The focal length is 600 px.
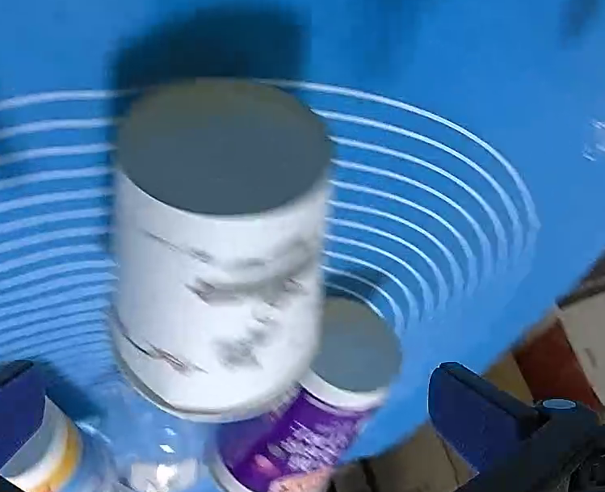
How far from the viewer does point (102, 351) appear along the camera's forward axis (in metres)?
0.250

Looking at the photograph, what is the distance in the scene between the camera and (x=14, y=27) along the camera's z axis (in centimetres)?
11.0

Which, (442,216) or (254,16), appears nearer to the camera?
(254,16)

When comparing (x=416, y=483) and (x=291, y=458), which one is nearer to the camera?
(x=291, y=458)

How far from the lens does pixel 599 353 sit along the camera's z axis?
953 millimetres

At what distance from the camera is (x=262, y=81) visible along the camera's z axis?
151 millimetres

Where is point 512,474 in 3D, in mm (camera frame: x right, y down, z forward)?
(29, 31, 74)

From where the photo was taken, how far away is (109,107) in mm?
140

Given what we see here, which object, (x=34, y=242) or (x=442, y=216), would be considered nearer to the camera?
(x=34, y=242)

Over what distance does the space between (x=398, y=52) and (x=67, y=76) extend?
8.7 centimetres

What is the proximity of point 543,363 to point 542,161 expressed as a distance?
0.897 metres

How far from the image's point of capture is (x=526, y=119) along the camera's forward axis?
207 mm

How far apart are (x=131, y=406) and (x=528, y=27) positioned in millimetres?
216

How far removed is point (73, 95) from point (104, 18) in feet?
0.076

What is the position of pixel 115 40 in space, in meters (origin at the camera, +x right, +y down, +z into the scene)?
(-0.041, -0.046, 0.124)

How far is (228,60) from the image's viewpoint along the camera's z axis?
0.142 meters

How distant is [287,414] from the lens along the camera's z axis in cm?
26.2

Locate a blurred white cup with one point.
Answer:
(220,246)
